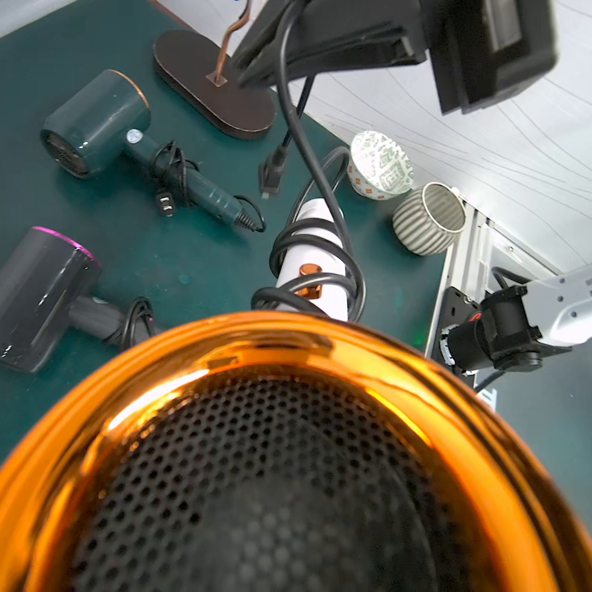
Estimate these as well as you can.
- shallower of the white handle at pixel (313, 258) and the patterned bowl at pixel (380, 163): the white handle
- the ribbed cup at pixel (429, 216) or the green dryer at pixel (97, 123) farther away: the ribbed cup
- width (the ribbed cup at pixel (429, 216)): 10.9cm
